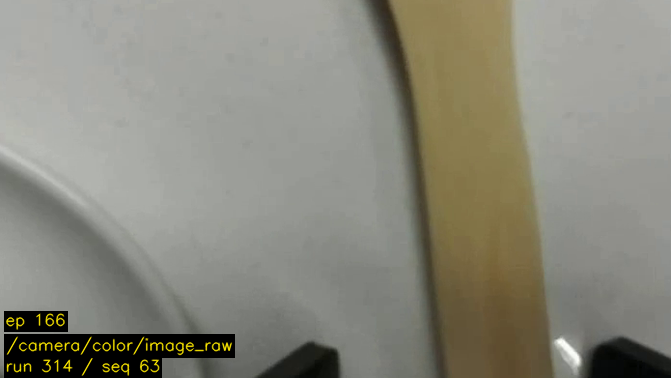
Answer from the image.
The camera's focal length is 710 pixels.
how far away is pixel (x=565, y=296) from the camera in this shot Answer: 0.142 meters or so.
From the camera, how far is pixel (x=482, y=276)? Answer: I'd estimate 0.135 meters.
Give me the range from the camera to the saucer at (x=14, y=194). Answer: The saucer at (x=14, y=194) sits about 0.132 meters away.
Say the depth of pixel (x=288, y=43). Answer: Around 0.128 meters.
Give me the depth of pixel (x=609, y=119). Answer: It's 0.133 meters away.
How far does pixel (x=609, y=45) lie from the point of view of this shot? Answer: Pixel (x=609, y=45) sits about 0.129 meters away.
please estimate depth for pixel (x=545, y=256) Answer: Depth: 0.140 meters.
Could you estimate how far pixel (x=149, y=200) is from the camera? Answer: Somewhere near 0.136 meters.
